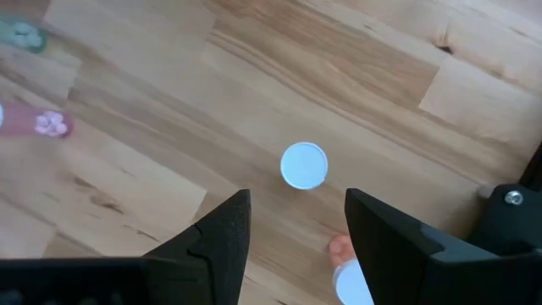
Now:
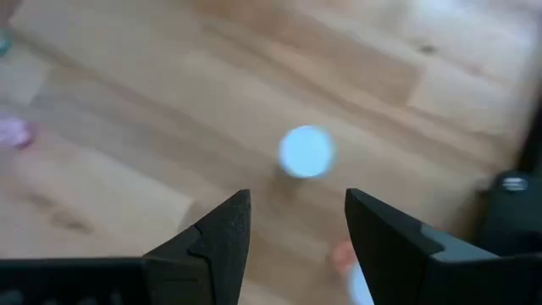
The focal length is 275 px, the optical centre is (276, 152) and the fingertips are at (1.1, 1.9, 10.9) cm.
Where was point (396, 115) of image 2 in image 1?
[405, 118]
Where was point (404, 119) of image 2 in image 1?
[413, 123]
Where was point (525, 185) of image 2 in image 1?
[520, 199]
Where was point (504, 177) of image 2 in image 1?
[504, 190]
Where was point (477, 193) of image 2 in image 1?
[477, 199]
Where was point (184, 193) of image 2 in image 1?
[199, 185]
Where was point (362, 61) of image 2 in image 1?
[376, 61]
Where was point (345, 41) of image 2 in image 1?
[360, 39]
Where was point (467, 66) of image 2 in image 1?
[488, 68]
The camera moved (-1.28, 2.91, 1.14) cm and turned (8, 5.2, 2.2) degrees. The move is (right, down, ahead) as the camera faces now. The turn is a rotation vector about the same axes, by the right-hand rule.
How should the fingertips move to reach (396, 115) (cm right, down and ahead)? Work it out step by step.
Match in image 1: (405, 118)
Lens distortion: small
Corrected for the turn = (405, 118) rotated by (-8, -5.2, -2.2) degrees = (374, 153)
Shift in y = 153 - 115 = 38 px
Pixels from centre = 153 - 152 = 1 px
Depth = (focal length × move down - pixels from centre × move ahead) / shift = (275 × 2.91 - 1 × 1.14) / 38 = (800.25 - 1.14) / 38 = 799.11 / 38 = 21.0 cm
Right of the camera = (x - centre x) × depth / focal length = (396 - 276) × 21.0 / 275 = 9.2 cm
Down from the camera = (y - centre y) × depth / focal length = (115 - 152) × 21.0 / 275 = -2.8 cm
From the fingertips = (right, down, depth) - fingertips = (9.2, -2.8, 21.0) - (1.1, 1.9, 10.9) = (8.1, -4.7, 10.1) cm
Would the fingertips close on that exact spot? no
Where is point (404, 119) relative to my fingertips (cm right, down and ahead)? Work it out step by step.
Match in image 1: (413, 123)
Lens distortion: small
Corrected for the turn = (413, 123) rotated by (-8, -5.2, -2.2) degrees = (382, 157)
Shift in y = 157 - 119 = 38 px
Pixels from centre = 157 - 152 = 5 px
Depth = (focal length × move down - pixels from centre × move ahead) / shift = (275 × 2.91 - 5 × 1.14) / 38 = (800.25 - 5.7) / 38 = 794.55 / 38 = 20.9 cm
Right of the camera = (x - centre x) × depth / focal length = (404 - 276) × 20.9 / 275 = 9.7 cm
Down from the camera = (y - centre y) × depth / focal length = (119 - 152) × 20.9 / 275 = -2.5 cm
From the fingertips = (right, down, depth) - fingertips = (9.7, -2.5, 20.9) - (1.1, 1.9, 10.9) = (8.6, -4.4, 10.0) cm
Would the fingertips close on that exact spot? no
